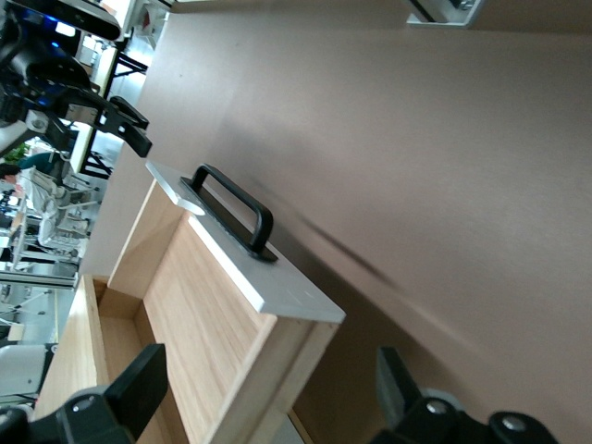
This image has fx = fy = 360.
Q1. The point at 313,269 farther than the point at 558,342 by?
A1. 19.9 cm

Q2. Is the gap between the camera and the point at 448,309 smaller than 20 cm? (yes/no)
A2. no

Q3. what is distance of the point at 562,163 to the camera
A3. 26.1 cm

